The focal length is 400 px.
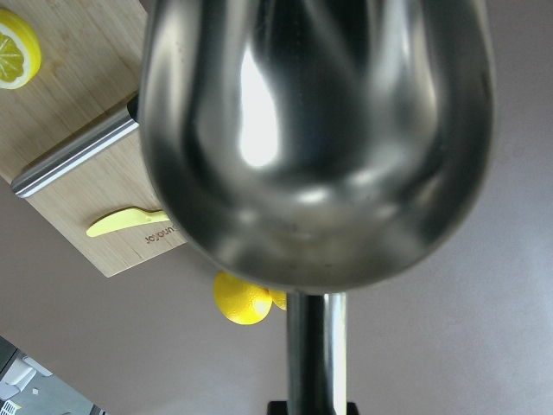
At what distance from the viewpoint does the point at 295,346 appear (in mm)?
119

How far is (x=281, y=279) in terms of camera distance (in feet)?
0.443

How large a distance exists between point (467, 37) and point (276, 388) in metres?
0.607

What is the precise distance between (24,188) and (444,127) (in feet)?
1.346

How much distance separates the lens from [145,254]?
0.475 metres

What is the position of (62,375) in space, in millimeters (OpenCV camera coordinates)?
(-350, 276, 648)

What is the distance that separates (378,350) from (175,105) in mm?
526

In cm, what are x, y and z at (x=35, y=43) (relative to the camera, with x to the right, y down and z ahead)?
(-20.8, -14.0, 34.3)

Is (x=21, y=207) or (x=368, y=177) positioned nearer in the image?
(x=368, y=177)

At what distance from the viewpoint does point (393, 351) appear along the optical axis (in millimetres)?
574

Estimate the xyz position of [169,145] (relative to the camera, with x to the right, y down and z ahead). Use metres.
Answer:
(-0.037, -0.021, 0.138)

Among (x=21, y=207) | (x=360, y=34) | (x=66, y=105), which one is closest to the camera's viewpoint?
(x=360, y=34)

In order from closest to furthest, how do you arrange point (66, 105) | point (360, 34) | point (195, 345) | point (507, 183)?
point (360, 34) < point (66, 105) < point (507, 183) < point (195, 345)

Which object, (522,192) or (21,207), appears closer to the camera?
(522,192)

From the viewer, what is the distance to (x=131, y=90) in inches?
14.48

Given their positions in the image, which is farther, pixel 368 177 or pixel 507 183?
pixel 507 183

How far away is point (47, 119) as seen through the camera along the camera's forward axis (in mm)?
386

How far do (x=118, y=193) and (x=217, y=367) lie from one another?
0.335m

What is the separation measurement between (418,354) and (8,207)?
0.572m

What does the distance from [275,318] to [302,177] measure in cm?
44.0

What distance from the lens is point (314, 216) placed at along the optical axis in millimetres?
143

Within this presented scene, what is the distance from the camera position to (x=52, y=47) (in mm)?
350

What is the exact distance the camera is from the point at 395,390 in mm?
625
